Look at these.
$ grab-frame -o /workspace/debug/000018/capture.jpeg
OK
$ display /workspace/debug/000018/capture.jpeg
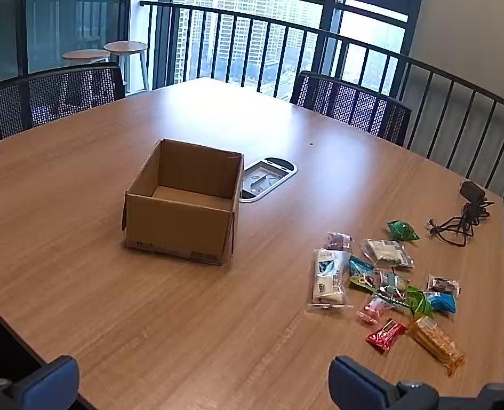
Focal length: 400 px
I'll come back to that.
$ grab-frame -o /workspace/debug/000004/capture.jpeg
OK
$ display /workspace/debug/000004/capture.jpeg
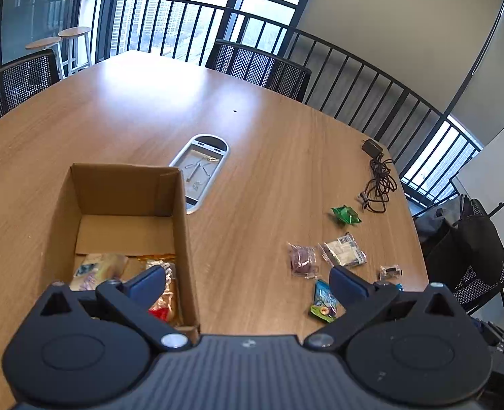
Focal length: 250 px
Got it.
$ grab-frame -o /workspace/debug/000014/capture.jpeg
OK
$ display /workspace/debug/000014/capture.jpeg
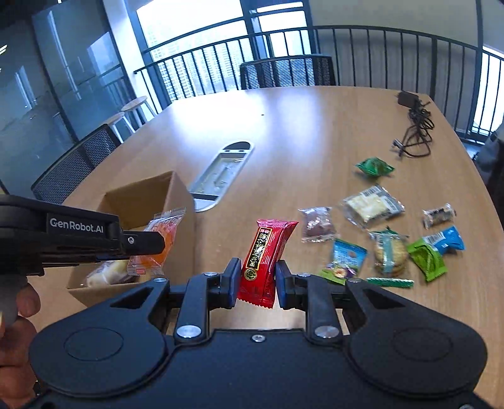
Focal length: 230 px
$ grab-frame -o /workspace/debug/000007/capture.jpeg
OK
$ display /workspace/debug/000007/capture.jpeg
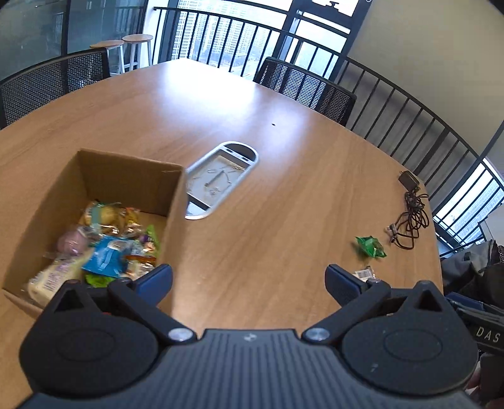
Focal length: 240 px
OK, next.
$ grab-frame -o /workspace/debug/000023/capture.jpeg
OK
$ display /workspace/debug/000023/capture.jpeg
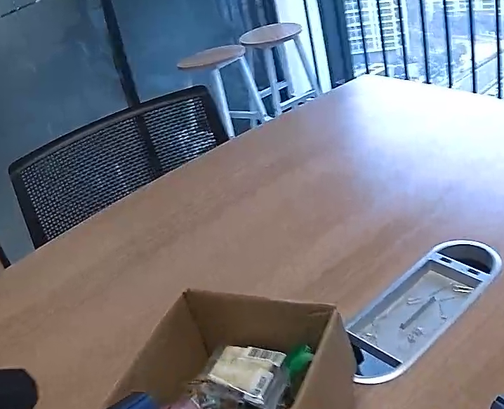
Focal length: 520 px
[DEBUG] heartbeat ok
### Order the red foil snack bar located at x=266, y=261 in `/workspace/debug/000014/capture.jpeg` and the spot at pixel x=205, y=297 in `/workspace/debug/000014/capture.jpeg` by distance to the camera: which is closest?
The spot at pixel x=205, y=297 in `/workspace/debug/000014/capture.jpeg`.

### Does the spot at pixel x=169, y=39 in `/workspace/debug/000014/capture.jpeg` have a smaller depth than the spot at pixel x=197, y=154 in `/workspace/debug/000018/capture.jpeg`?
No.

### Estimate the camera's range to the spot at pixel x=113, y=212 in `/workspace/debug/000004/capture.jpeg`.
0.33 metres.

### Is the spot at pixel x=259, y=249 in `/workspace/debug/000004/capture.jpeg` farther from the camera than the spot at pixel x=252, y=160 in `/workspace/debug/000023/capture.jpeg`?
No.

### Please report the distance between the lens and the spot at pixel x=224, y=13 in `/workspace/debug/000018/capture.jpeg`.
2.24 metres.

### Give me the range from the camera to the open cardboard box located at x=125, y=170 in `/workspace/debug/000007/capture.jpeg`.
0.26 metres.

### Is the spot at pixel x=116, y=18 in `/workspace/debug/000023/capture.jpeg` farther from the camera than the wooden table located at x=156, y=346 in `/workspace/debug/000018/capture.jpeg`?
Yes.

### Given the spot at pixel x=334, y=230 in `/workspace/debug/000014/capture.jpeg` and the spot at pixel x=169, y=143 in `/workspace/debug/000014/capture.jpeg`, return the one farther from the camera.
The spot at pixel x=169, y=143 in `/workspace/debug/000014/capture.jpeg`.

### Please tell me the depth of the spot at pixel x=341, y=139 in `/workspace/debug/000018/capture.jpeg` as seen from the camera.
1.17 metres.

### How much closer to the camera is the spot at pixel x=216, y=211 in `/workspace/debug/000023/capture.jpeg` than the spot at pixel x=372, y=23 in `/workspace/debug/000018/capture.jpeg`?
1.22 metres.

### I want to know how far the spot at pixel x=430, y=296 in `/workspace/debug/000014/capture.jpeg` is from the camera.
0.23 metres.

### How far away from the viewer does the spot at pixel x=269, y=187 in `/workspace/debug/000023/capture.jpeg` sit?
0.84 metres.

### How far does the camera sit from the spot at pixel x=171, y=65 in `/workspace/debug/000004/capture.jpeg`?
0.81 metres.

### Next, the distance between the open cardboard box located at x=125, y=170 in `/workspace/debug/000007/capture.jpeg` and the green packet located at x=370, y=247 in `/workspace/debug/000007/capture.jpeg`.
0.41 metres.

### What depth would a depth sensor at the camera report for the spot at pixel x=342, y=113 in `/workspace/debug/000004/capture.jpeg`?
1.64 metres.

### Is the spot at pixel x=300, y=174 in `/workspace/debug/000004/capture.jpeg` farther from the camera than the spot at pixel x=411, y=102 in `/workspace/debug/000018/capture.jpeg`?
No.

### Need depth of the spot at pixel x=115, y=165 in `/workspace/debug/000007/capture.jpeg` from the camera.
0.26 metres.

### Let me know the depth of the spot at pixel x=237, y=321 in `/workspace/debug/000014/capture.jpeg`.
0.27 metres.

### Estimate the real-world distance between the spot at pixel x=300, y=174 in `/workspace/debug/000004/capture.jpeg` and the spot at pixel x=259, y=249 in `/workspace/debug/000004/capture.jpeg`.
0.25 metres.

